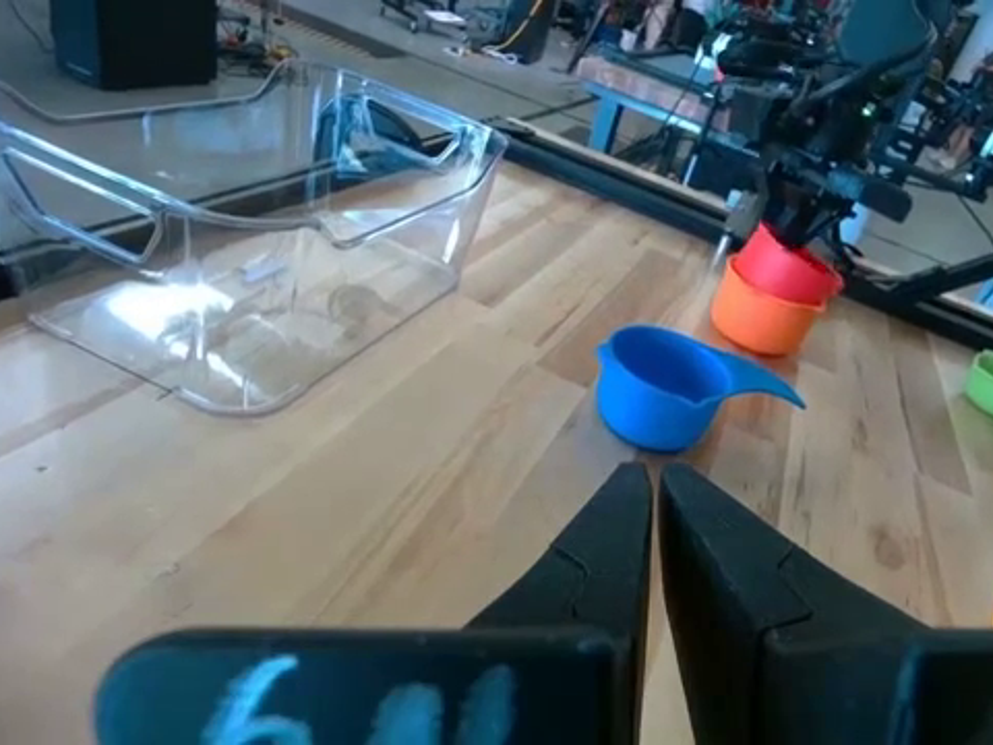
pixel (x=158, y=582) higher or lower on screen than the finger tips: Lower.
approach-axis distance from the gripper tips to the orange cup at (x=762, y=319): 40 cm.
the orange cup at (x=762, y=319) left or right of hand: Right.
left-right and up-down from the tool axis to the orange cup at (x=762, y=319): 11 cm to the right / 8 cm down.
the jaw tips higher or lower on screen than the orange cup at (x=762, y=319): Lower.
